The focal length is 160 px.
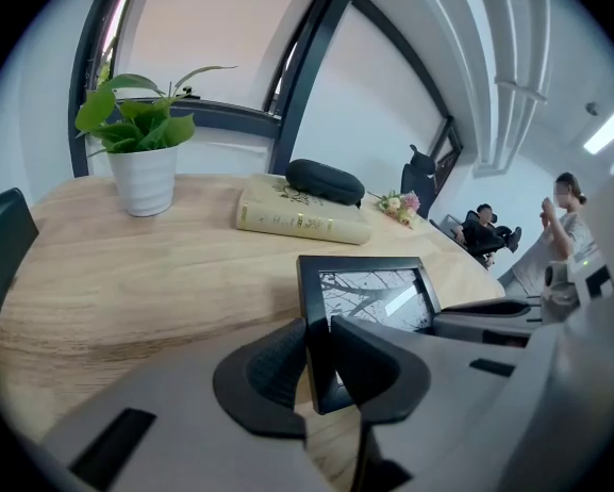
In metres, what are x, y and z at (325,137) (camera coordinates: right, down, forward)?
(0.095, -0.615, 0.804)

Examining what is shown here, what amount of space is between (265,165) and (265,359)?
33.52 inches

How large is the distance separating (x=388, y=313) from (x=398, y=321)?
0.044ft

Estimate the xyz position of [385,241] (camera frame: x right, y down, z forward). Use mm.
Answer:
(181, -11, 343)

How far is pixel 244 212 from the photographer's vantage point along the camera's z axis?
210 mm

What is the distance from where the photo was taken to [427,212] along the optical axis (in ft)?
3.64

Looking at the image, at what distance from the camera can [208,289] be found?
0.468 feet

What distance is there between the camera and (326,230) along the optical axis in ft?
0.81

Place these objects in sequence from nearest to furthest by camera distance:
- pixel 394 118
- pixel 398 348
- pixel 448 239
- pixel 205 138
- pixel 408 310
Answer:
pixel 398 348 → pixel 408 310 → pixel 205 138 → pixel 448 239 → pixel 394 118

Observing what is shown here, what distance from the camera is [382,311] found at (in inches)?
5.09

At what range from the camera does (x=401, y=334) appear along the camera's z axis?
0.246 feet

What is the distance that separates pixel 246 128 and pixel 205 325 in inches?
29.20

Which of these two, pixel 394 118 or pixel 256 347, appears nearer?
pixel 256 347

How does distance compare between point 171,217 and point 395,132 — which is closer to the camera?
point 171,217

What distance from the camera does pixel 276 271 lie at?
18.7 cm

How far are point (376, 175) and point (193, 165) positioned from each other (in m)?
1.26

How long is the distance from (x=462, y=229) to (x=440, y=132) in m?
1.30

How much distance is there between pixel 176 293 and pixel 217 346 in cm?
9.6

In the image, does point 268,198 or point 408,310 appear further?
point 268,198

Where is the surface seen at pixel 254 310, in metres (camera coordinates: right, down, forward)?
(-0.049, 0.060, 0.142)

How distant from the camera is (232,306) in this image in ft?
0.45

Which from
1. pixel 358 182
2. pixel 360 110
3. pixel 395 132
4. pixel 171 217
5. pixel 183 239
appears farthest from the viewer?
pixel 395 132

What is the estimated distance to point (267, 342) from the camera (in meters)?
0.08
